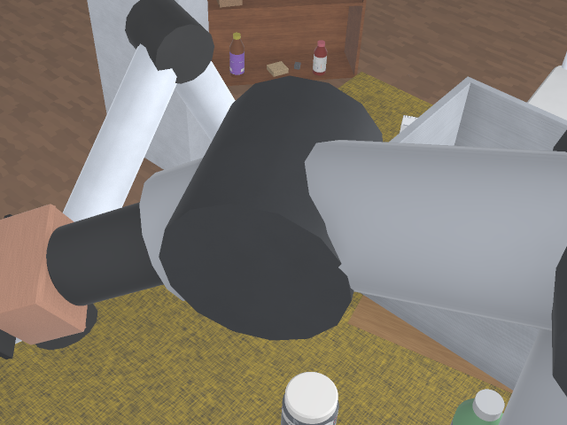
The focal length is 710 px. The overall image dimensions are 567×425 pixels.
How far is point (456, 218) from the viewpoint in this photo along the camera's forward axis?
308 mm

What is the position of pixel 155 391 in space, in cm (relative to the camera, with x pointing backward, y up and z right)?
(-87.4, -22.0, -15.7)

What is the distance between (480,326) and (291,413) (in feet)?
0.896

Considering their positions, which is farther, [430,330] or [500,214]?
[430,330]

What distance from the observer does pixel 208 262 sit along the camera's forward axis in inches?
14.82

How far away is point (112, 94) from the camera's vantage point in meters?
2.365

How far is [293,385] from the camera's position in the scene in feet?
2.491

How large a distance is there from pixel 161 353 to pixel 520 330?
44.5cm

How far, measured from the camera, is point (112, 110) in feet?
2.179

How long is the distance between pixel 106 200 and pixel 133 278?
247 mm

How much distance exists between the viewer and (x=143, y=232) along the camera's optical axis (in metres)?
0.398

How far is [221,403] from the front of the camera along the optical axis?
2.841 ft

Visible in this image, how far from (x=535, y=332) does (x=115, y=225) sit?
565 mm

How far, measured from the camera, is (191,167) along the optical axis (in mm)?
407

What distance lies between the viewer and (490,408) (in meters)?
0.726

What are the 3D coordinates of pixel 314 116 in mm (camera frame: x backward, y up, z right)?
(-394, 53, 17)

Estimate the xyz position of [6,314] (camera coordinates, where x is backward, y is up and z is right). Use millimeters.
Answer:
(-431, -62, -167)

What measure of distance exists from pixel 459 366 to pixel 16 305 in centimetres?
64.0

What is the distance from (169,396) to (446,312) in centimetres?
36.1
